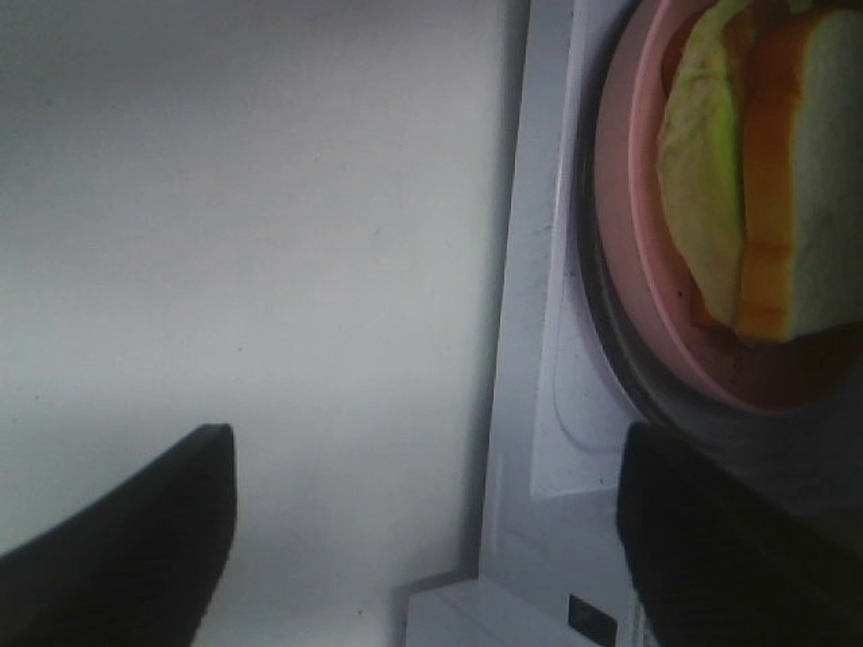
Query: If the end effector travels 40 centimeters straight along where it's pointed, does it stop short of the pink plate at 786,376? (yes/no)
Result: no
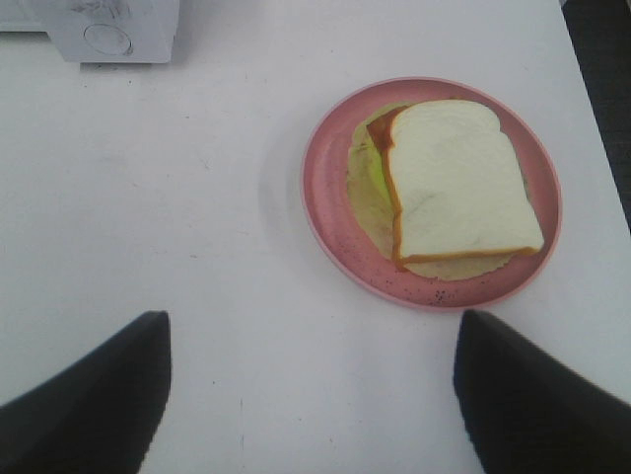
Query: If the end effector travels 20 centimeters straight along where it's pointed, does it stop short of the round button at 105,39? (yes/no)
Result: yes
